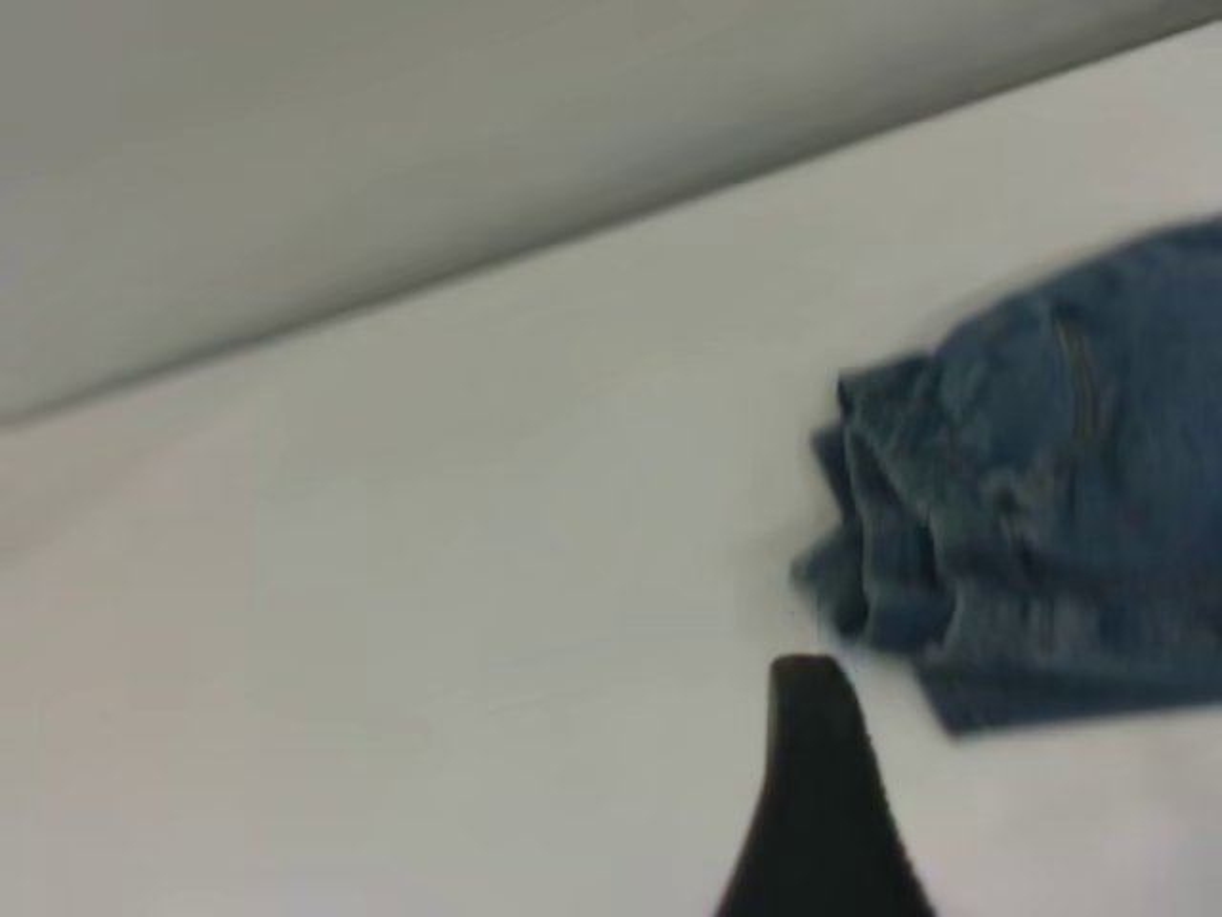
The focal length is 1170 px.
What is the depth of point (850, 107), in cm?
74.1
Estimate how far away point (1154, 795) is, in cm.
54.1
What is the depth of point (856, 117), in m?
0.75
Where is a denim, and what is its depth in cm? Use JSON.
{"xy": [1024, 472], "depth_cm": 58.8}
